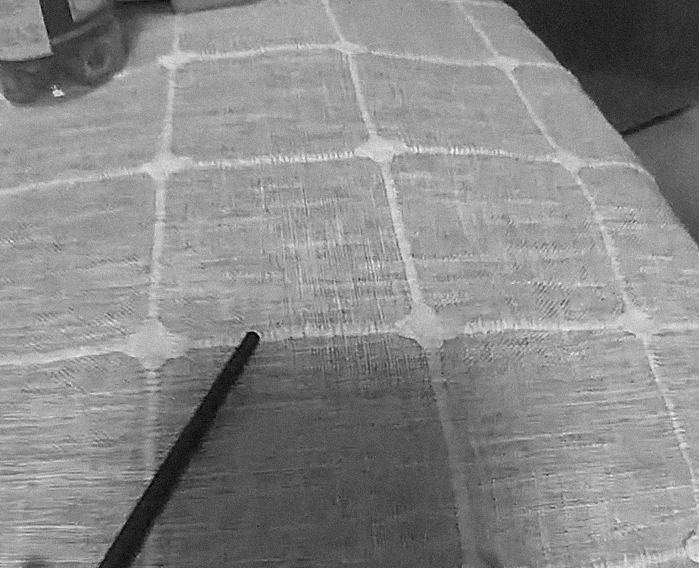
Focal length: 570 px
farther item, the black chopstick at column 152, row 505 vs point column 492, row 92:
Point column 492, row 92
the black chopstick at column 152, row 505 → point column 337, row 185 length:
4.4 in
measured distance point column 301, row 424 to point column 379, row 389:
0.8 in
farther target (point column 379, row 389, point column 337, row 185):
Point column 337, row 185
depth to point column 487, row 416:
5.4 in
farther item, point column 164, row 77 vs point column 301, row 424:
Point column 164, row 77
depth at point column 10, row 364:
5.2 in
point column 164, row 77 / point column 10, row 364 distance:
5.4 in
